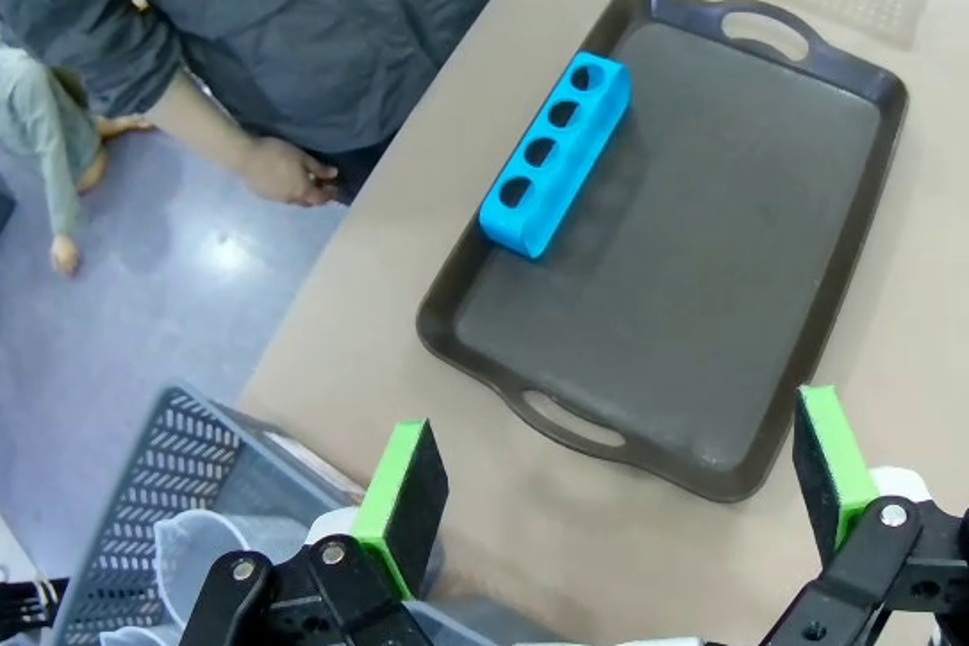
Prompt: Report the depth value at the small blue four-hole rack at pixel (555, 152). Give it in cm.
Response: 49.4 cm.

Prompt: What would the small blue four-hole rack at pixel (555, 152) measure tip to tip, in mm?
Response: 174 mm.

